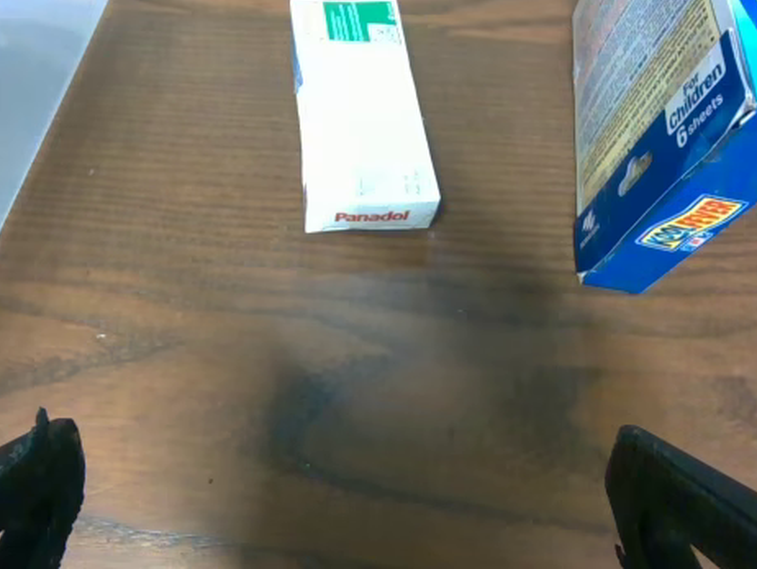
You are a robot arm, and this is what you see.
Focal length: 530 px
Should the end effector go left or right so it's aligned with the blue-and-white box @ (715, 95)?
Right.
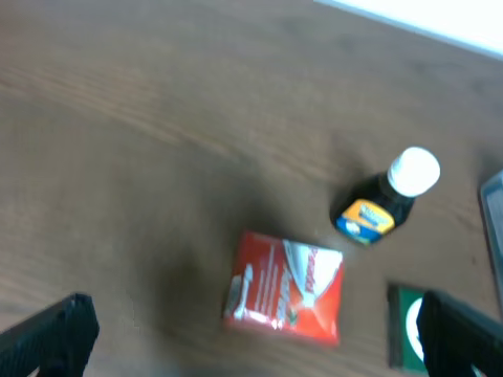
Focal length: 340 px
Should the end effector go left or right so it's aligned with the bottle?
Right.
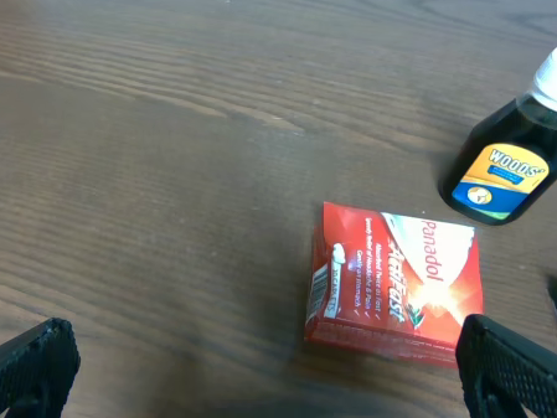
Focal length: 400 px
Should the end effector go left or right so it's aligned with the bottle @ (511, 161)?
Right.
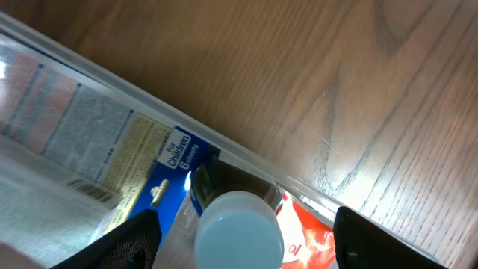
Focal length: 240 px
Should the end effector go left or right so it's aligned with the red packet?
Right.
